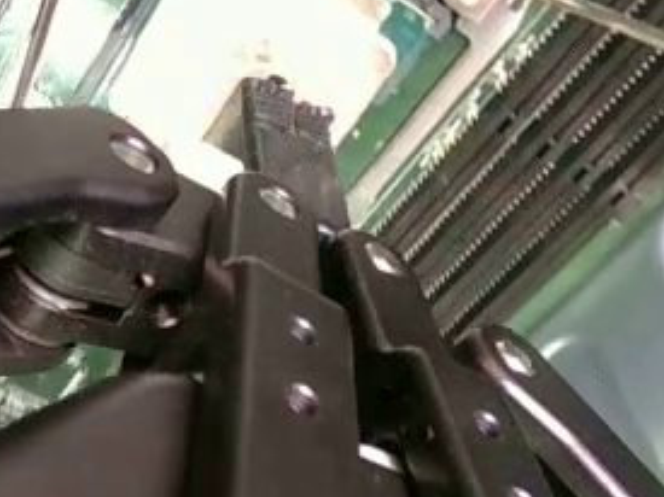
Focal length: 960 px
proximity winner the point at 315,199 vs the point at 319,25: the point at 315,199
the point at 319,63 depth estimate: 181 mm
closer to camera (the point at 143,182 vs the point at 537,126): the point at 143,182
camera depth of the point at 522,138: 201 mm
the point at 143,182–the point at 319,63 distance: 73 mm
